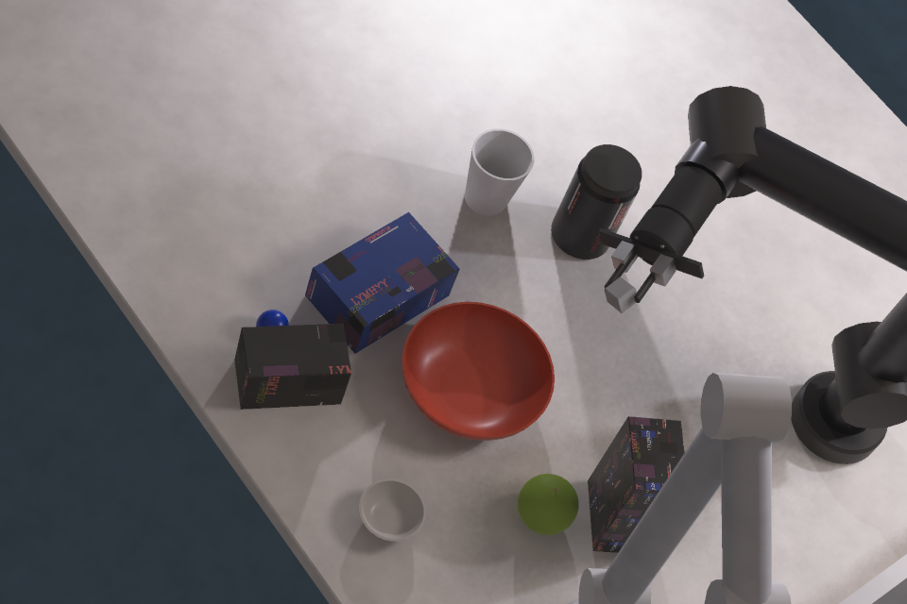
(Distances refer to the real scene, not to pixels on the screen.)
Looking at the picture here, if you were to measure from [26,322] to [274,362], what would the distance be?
1.21 m

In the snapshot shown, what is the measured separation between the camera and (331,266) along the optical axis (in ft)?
6.99

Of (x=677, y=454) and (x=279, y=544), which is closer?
(x=677, y=454)

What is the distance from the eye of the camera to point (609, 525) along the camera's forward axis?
6.623 feet

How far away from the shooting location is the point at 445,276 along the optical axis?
7.085ft

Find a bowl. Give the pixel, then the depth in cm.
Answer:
(477, 371), 216.9 cm

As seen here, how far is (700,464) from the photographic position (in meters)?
1.63

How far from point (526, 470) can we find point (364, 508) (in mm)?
214

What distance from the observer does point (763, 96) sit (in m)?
2.52

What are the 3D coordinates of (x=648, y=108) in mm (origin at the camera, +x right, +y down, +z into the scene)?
(273, -272, 2464)

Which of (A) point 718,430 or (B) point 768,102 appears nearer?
(A) point 718,430

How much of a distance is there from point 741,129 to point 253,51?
2.271 ft

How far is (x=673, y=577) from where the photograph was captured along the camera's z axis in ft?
6.83

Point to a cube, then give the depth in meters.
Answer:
[621,294], 1.976 meters

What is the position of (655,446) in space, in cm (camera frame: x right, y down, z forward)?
(22.6, 16.3, 197.4)

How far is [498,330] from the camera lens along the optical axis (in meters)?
2.18

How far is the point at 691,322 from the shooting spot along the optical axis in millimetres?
2284

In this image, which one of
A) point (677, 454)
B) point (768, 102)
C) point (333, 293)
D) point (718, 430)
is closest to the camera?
point (718, 430)

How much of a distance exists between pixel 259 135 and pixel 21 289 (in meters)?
1.01
